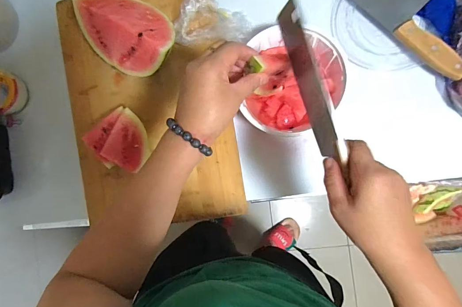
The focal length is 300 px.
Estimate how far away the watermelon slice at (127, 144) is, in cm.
52.5
